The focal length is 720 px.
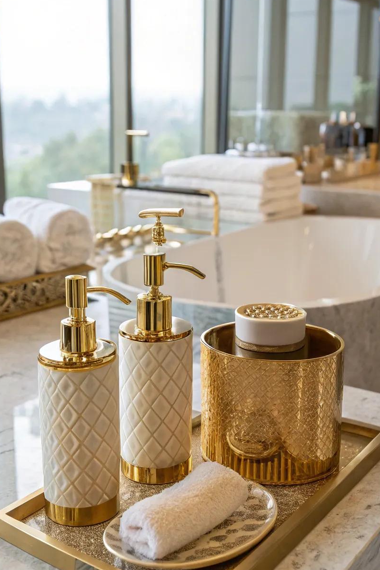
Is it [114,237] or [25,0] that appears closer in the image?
[114,237]

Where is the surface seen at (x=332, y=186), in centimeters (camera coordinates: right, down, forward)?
(70, -48, 350)

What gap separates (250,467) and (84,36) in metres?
3.19

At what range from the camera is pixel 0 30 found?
3.04 meters

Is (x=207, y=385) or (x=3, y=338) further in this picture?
(x=3, y=338)

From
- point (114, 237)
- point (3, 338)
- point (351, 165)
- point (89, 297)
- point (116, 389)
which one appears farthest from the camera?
point (351, 165)

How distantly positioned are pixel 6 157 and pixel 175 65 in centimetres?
141

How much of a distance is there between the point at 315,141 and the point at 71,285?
3.80m

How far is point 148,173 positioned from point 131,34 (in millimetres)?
742

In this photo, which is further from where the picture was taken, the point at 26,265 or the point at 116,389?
the point at 26,265

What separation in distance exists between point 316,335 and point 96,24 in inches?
125

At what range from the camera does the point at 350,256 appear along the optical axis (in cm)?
314

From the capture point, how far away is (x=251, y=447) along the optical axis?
2.27 feet

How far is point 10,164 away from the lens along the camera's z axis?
322 cm

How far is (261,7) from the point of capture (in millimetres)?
4146

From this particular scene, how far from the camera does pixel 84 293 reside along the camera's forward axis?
0.60 meters

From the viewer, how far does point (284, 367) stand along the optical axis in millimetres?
665

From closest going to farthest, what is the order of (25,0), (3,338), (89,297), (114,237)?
(3,338) → (89,297) → (114,237) → (25,0)

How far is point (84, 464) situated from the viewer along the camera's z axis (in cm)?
60

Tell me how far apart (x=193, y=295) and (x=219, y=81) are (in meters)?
2.37

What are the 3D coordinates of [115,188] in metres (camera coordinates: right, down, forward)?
(-0.28, -0.37, 2.76)

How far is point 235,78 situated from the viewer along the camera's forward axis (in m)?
4.28

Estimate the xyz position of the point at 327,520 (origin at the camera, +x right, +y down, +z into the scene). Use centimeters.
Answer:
(13, 22, 66)
